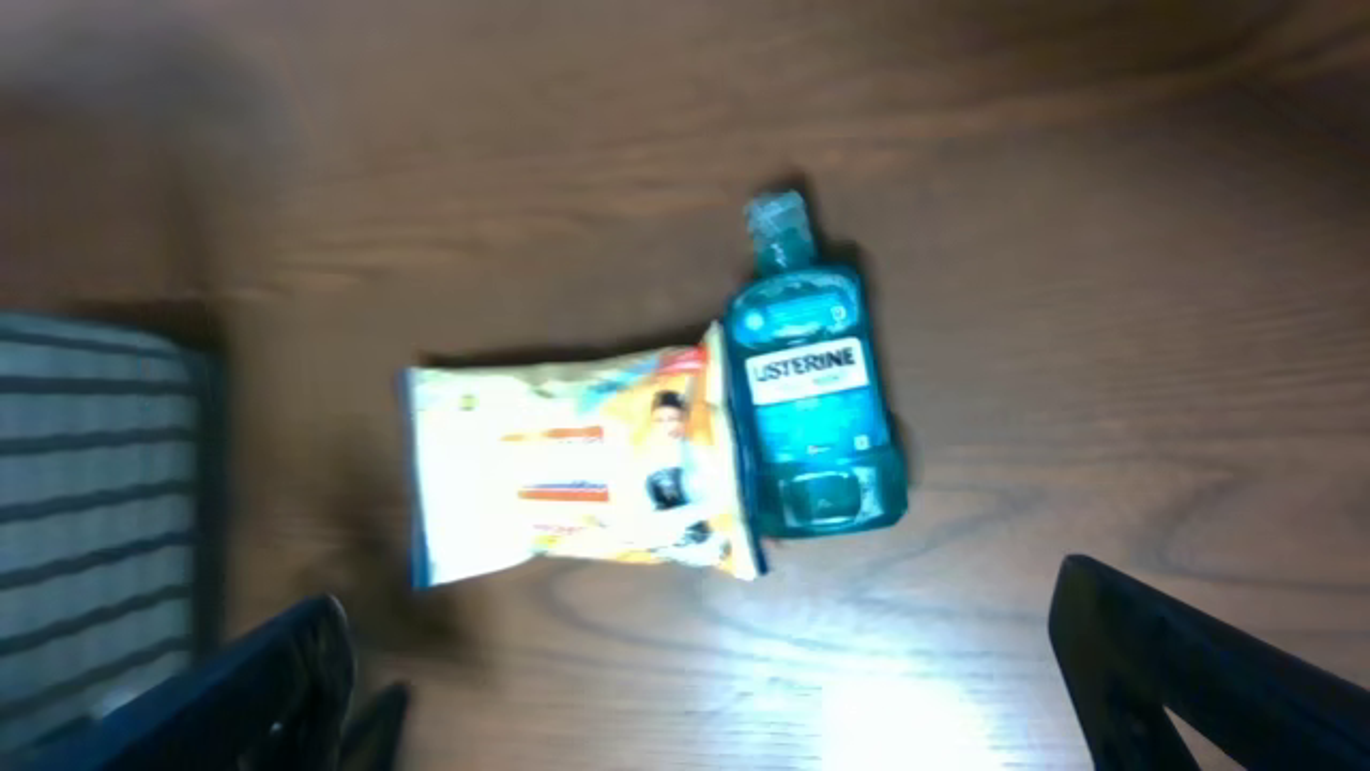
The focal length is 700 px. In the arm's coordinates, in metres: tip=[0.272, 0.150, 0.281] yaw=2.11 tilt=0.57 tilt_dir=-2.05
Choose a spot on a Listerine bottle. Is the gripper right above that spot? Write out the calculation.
Listerine bottle: at (825, 478)
Going straight down, the gripper lands at: (849, 479)
Offset right in the image ≈ -0.012 m
Offset up in the image ≈ 0.000 m
Image right, in the arm's axes = (cos(yaw), sin(yaw)) = (cos(2.11), sin(2.11)) = (-0.513, 0.858)
Image up, in the arm's axes = (-sin(yaw), cos(yaw)) = (-0.858, -0.513)
Move = offset right × image right + offset up × image up = -0.012 × (-0.513, 0.858) + 0.000 × (-0.858, -0.513) = (0.006, -0.010) m
New position = tip + move = (0.272, 0.150) + (0.006, -0.010) = (0.278, 0.140) m
Length of the move = √(0.006² + (-0.010)²) = 0.012 m
Lined up (within 0.02 m)? 0.012 < 0.02, so yes
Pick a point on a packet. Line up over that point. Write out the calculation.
Packet: at (572, 452)
Going straight down, the gripper lands at: (849, 479)
Offset right in the image ≈ -0.143 m
Offset up in the image ≈ 0.011 m
Image right, in the arm's axes = (cos(yaw), sin(yaw)) = (cos(2.11), sin(2.11)) = (-0.513, 0.858)
Image up, in the arm's axes = (-sin(yaw), cos(yaw)) = (-0.858, -0.513)
Move = offset right × image right + offset up × image up = -0.143 × (-0.513, 0.858) + 0.011 × (-0.858, -0.513) = (0.064, -0.128) m
New position = tip + move = (0.272, 0.150) + (0.064, -0.128) = (0.336, 0.022) m
Length of the move = √(0.064² + (-0.128)²) = 0.143 m
Lined up already (within 0.02 m)? 0.143 ≥ 0.02, so no
